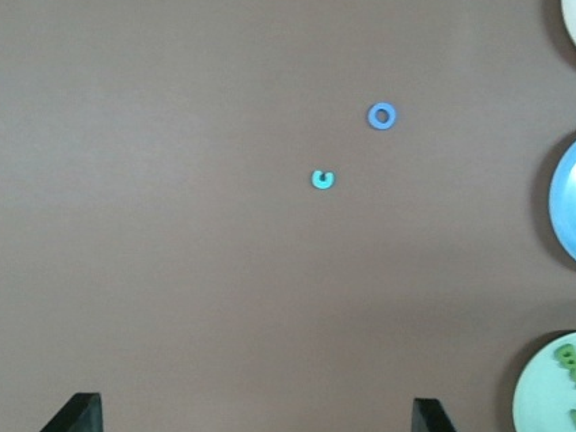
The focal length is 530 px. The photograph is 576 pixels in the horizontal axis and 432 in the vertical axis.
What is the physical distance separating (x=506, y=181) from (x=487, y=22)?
20.2 cm

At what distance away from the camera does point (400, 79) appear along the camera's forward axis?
66.1cm

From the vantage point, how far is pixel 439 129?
2.187ft

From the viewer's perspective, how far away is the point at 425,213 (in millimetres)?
672

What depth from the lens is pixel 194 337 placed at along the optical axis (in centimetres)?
67.0

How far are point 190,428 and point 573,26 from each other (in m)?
0.704

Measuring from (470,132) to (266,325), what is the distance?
358mm

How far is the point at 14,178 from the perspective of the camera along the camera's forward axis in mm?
650

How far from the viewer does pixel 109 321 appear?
2.181ft

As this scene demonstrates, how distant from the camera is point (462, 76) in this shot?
66.4 centimetres

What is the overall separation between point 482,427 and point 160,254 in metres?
0.481

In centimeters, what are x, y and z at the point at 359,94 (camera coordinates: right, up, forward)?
(8.9, 15.2, 66.0)

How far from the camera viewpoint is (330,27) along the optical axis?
0.654m

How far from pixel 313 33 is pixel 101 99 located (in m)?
0.274

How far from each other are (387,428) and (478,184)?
34.1 cm

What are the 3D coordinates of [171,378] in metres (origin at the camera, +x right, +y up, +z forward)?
(-0.149, -0.208, 0.672)

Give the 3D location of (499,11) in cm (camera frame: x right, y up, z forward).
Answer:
(26.6, 25.7, 66.1)

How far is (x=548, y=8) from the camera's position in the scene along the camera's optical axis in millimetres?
663
